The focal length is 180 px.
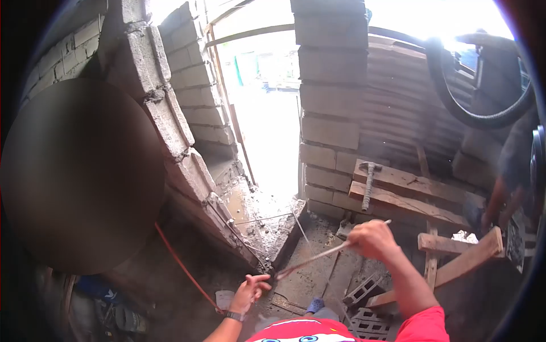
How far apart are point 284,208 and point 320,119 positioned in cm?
107.1

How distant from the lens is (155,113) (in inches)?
14.13

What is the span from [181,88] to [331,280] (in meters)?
2.210

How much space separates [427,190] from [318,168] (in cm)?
84.5

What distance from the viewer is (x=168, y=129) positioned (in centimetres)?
41.8

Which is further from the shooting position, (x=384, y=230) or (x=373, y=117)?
(x=373, y=117)

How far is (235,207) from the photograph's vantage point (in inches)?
64.40

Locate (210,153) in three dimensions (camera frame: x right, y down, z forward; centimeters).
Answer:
(-78.8, -20.2, 190.1)

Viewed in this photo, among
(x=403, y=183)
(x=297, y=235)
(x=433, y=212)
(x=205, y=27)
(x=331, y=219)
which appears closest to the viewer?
(x=433, y=212)

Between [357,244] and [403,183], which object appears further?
[403,183]

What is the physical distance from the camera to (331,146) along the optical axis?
3.750 feet

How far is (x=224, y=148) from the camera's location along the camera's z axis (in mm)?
1752

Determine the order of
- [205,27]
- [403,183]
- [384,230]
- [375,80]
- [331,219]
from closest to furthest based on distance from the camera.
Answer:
[384,230] < [403,183] < [375,80] < [205,27] < [331,219]

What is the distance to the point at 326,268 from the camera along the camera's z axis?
1.309 meters

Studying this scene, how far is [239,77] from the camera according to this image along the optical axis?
5.832m

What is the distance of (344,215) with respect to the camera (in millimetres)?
1585

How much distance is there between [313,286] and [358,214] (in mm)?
806

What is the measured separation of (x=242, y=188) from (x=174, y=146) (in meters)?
1.387

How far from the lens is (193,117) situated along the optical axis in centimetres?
161.2

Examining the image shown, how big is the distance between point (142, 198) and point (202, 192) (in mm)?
620

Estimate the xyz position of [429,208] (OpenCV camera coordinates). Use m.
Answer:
(0.716, 0.173, 0.580)

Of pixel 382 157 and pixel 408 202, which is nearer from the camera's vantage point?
pixel 408 202

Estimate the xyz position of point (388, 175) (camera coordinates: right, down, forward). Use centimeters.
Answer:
(54.6, 2.0, 74.6)
